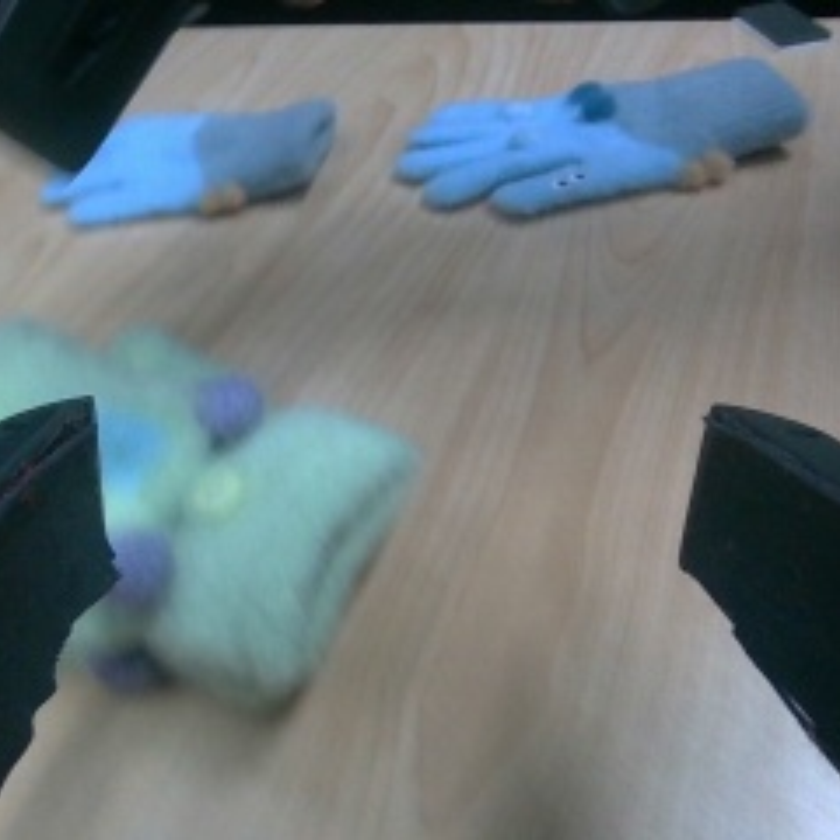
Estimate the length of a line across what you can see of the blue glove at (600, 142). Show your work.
Real size ≈ 14.0 cm
Endpoints: (397, 174), (805, 110)
Size in pixels = √((805 − 397)² + (174 − 110)²) = 413 px
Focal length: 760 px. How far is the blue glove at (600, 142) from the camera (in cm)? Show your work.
Depth = focal length × real size ÷ size in pixels = 760 × 14.0 ÷ 413 = 25.8 cm
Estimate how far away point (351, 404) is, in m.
0.210
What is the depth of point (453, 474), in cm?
18.7
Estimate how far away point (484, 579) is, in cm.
16.5
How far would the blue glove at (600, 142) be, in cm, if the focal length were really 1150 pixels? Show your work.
Depth = focal length × real size ÷ size in pixels = 1150 × 14.0 ÷ 413 = 39.0 cm
